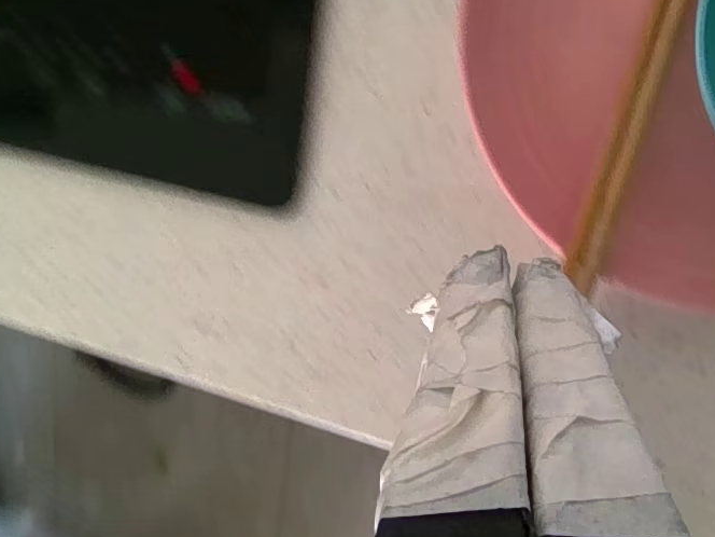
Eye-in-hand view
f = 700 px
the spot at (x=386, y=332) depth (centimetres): 33
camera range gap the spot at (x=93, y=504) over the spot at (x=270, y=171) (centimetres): 117
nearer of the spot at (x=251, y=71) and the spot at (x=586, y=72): spot at (x=586, y=72)
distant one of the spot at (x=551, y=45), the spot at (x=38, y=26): spot at (x=38, y=26)
